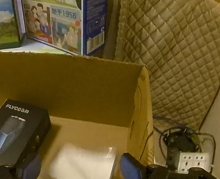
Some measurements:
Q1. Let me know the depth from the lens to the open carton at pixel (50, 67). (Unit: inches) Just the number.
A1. 10.4

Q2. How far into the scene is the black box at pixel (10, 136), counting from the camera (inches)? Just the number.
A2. 9.6

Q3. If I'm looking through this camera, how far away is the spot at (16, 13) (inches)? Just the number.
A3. 17.5

